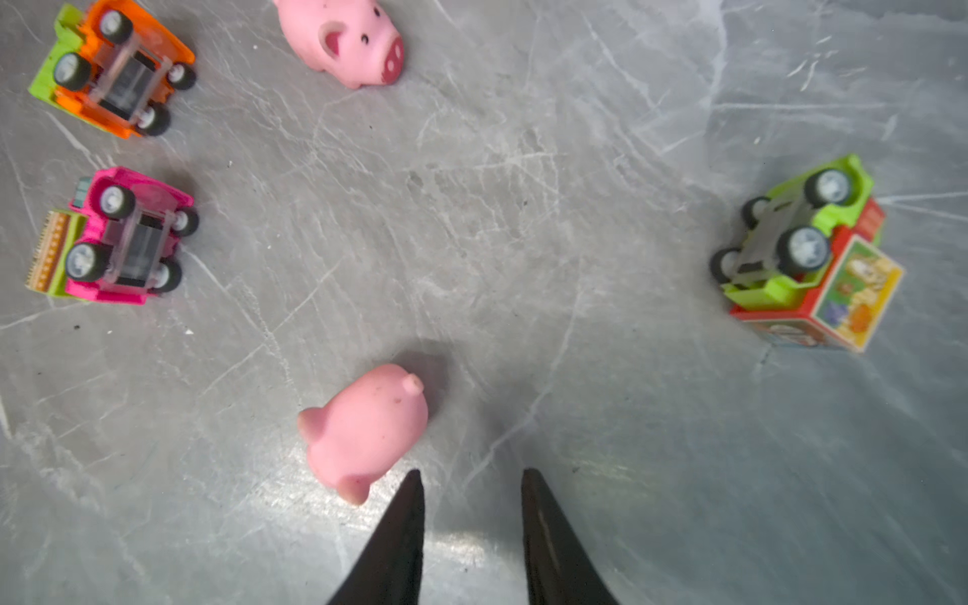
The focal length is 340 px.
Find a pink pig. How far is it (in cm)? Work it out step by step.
Location: (366, 427)
Endpoints: (333, 398), (401, 458)
Size in the image = √((401 − 333)² + (458 − 398)²) = 91 px
Physical size ≈ 2.9 cm
Distance = focal length × physical size / size in the image = 340 × 2.9 / 91 = 10.8 cm
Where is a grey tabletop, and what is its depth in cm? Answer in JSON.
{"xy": [577, 314], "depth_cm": 13.1}
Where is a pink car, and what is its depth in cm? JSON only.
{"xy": [120, 236], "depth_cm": 12.4}
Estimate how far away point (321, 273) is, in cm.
14.1
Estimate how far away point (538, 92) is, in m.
0.14
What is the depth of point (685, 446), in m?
0.12
